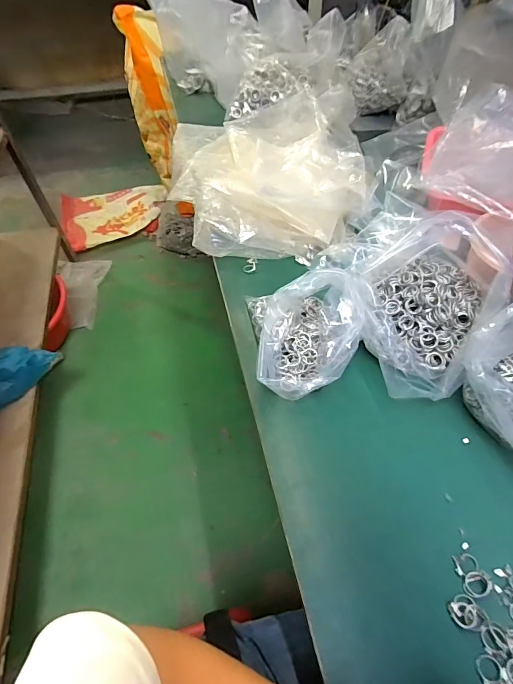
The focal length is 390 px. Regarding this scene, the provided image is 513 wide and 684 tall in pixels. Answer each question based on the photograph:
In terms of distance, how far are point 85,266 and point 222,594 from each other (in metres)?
1.30

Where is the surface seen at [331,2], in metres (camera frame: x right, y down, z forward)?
(0.410, -1.846, 2.116)

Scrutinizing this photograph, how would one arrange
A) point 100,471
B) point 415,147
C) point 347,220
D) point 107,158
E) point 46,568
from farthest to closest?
point 107,158 > point 100,471 > point 46,568 > point 415,147 > point 347,220

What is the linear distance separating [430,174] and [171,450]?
988 millimetres

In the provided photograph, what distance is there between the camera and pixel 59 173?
7.637 ft

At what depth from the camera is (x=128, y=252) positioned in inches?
67.48

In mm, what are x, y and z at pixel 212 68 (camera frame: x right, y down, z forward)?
(-117, -729, 1036)

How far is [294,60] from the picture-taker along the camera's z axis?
917mm

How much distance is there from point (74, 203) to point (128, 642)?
2.08m

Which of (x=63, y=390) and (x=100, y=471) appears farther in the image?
(x=63, y=390)

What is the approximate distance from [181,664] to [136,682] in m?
0.09

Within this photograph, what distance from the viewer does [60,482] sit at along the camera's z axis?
3.768ft

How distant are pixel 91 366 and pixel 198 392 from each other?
16.07 inches

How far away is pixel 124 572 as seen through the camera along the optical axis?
100.0cm

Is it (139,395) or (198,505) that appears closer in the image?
(198,505)

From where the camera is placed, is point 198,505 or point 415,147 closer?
point 415,147

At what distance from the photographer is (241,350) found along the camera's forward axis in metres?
0.55

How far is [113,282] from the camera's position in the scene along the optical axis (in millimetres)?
1579

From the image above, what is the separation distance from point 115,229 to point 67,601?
142.7 cm

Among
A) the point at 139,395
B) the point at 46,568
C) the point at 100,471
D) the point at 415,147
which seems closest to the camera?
the point at 415,147

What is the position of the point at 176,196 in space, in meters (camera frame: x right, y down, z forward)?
(-0.163, -0.295, 0.789)

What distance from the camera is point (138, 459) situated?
1178 mm

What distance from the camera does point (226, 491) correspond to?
1104mm
